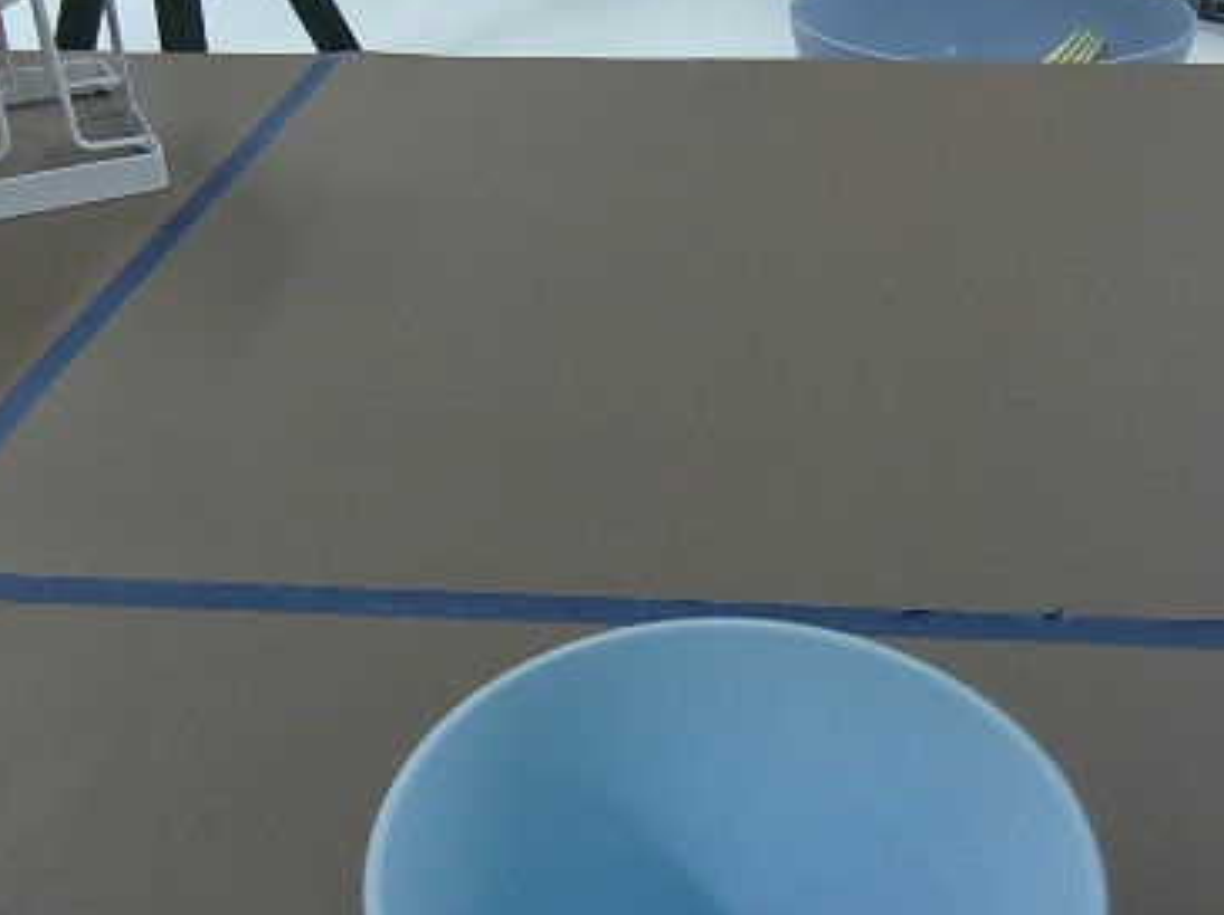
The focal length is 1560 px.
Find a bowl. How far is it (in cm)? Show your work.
Location: (917, 8)
Edge pixels: (793, 11), (1192, 11)
Apparent span = 1192 - 793 = 399 px
Physical span ~ 19.7 cm
Depth = focal length * physical span / apparent span = 1560 * 19.7 / 399 = 77.0 cm
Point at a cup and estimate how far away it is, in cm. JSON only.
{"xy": [695, 846], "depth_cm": 20.6}
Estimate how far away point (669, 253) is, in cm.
50.6
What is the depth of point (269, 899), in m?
0.271
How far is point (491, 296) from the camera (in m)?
0.480
